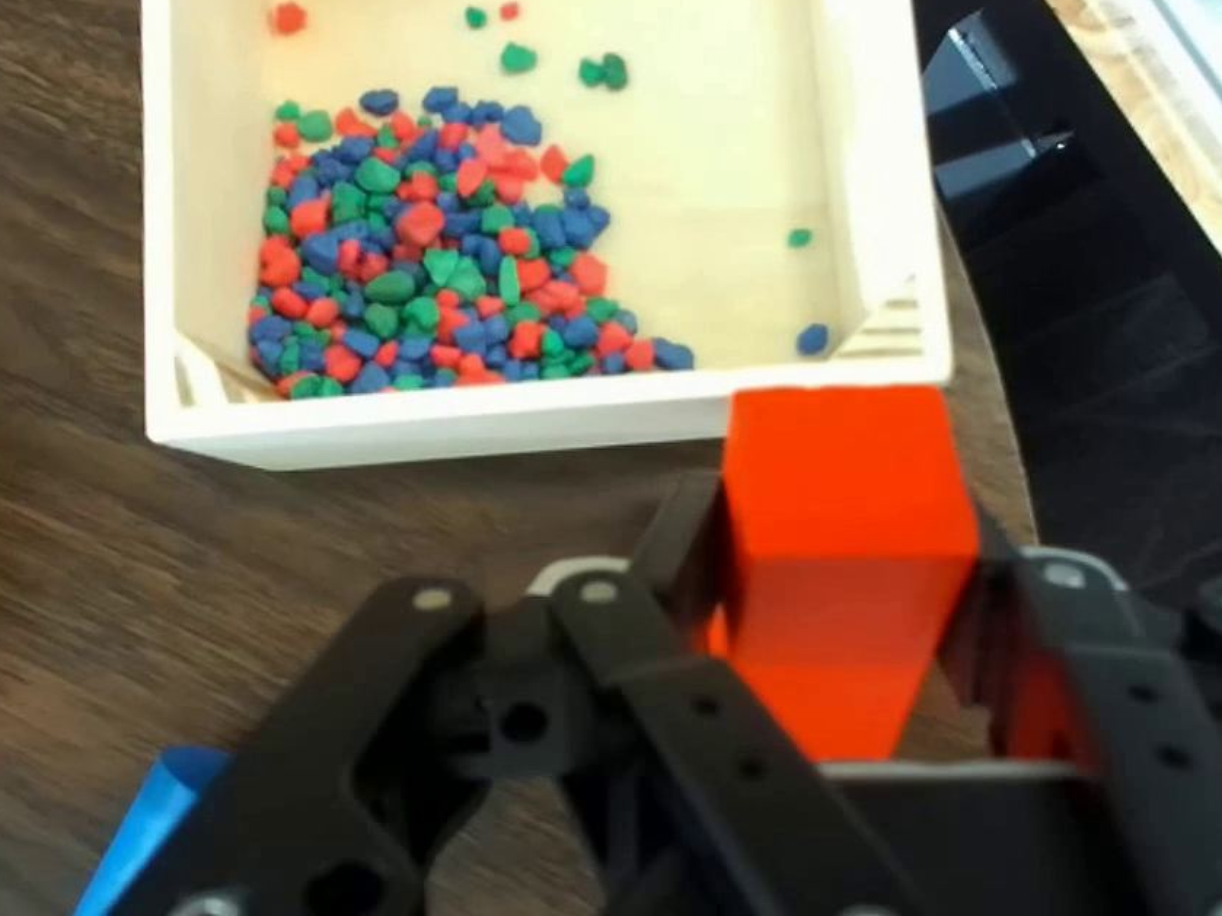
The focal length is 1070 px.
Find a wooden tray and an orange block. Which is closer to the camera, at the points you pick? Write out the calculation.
Wooden tray: pixel (493, 425), depth ≈ 18.7 cm
Orange block: pixel (848, 472), depth ≈ 14.7 cm
Depths: 14.7 < 18.7
Answer: orange block
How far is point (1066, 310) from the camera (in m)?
1.298
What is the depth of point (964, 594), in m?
0.144
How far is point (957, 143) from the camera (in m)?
0.726
